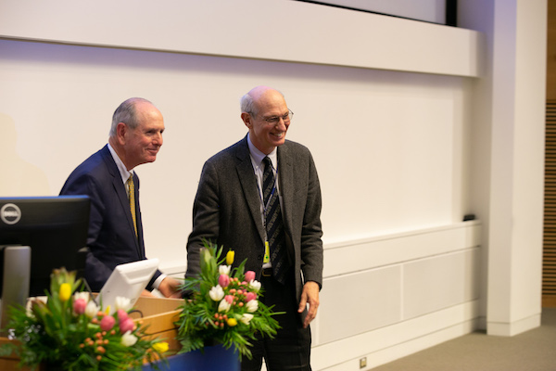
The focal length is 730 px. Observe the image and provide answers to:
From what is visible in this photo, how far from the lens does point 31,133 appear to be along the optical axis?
4000mm

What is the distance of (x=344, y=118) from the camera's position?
234 inches

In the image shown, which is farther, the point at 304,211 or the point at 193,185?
the point at 193,185

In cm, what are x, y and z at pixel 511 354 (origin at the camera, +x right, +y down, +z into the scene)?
(202, 146, 629)

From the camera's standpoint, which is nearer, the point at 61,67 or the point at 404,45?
the point at 61,67

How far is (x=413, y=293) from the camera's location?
6484 mm

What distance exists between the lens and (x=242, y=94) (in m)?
5.09

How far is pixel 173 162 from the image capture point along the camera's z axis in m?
4.68

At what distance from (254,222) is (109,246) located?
2.16 ft

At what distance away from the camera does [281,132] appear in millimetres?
3252

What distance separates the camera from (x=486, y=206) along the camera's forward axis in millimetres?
7105

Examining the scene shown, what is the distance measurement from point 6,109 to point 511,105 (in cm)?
471

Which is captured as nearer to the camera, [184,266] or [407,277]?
[184,266]

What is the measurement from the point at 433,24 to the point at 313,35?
1.63 m

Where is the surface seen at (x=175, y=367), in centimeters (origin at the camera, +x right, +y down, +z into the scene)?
(-33, 59, 235)

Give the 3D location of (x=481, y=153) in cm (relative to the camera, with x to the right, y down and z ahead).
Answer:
(199, -31, 713)

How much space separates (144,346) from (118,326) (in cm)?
10

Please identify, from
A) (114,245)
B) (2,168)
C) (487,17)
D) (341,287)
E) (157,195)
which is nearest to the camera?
(114,245)

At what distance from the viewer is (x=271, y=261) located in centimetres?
333

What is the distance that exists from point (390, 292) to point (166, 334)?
13.5ft

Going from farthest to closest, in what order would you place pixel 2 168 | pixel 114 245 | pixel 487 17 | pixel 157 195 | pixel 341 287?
pixel 487 17 > pixel 341 287 > pixel 157 195 > pixel 2 168 > pixel 114 245

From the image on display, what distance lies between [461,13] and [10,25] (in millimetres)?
4733

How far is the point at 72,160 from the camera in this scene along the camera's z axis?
4176mm
